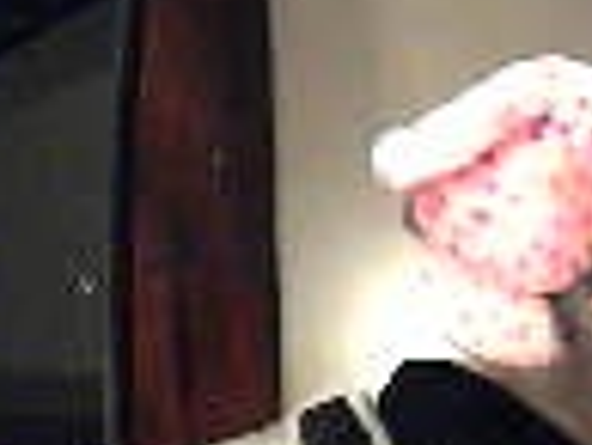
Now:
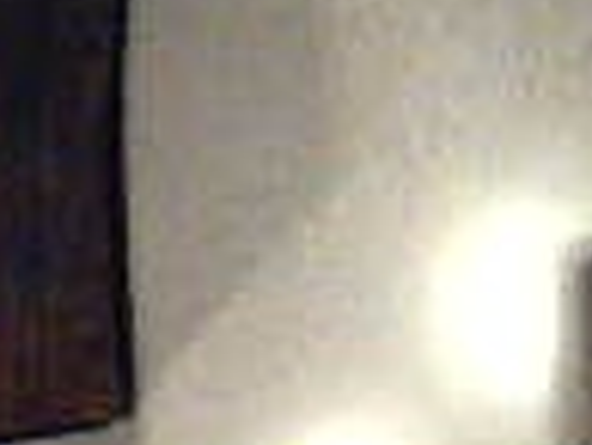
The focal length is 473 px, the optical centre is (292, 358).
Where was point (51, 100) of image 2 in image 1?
[249, 297]
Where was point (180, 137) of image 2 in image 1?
[312, 329]
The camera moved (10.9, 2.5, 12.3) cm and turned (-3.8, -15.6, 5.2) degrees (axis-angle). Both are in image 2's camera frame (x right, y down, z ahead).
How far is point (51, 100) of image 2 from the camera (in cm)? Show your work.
Same point in image 1: (249, 297)
Lens distortion: too large to triangulate
Depth ≈ 11.6 cm
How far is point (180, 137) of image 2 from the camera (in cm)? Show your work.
Same point in image 1: (312, 329)
Lens distortion: too large to triangulate
Depth ≈ 12.3 cm
